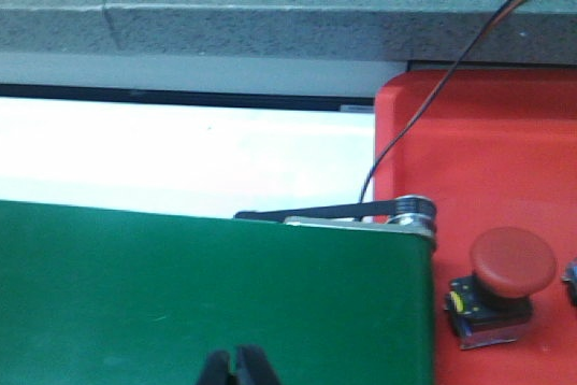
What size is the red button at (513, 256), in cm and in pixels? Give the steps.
Actual span ≈ 3.6 cm
Opposite edges: (513, 227), (513, 298)
Span in the image = 298 − 227 = 71 px
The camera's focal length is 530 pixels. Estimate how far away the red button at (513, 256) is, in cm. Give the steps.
Depth = focal length × actual span / span in the image = 530 × 3.6 / 71 = 26.9 cm
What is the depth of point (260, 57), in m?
0.405
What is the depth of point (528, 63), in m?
0.359
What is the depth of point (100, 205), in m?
0.407
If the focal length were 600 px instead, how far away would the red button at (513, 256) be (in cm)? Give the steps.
Depth = focal length × actual span / span in the image = 600 × 3.6 / 71 = 30.4 cm
